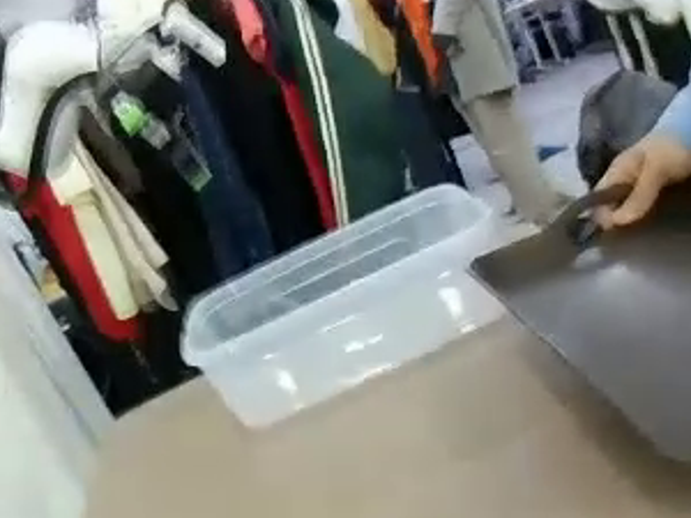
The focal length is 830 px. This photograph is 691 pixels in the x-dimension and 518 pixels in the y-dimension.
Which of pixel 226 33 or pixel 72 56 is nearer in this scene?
pixel 72 56

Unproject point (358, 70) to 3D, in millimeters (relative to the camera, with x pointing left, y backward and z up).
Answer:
(-36, -1889, 436)

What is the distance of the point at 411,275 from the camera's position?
0.753 metres

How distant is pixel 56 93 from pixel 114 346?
138.4 centimetres

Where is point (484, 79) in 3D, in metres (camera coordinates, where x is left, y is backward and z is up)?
(-0.561, -3.225, 0.713)

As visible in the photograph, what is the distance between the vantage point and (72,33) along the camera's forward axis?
0.921m

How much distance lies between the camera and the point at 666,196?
0.758 meters

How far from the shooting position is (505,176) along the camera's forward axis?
3.388 m

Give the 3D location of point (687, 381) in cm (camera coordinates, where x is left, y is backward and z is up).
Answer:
(-21.7, -49.0, -7.1)

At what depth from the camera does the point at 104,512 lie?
2.516 ft

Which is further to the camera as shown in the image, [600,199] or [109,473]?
[109,473]

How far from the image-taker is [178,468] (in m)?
0.795

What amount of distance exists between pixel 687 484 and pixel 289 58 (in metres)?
1.572

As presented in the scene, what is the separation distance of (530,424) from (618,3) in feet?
6.359

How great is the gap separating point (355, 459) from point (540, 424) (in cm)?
16.0

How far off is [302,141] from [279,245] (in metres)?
0.254

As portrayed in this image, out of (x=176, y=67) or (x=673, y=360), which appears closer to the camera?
(x=673, y=360)

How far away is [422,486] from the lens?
0.596 metres

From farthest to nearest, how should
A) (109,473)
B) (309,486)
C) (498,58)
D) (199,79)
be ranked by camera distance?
(498,58) → (199,79) → (109,473) → (309,486)

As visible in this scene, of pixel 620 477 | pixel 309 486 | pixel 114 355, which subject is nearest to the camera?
pixel 620 477

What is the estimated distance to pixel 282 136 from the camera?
1935 mm

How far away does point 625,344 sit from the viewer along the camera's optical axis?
1.841 feet

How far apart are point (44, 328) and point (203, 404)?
4.903 ft
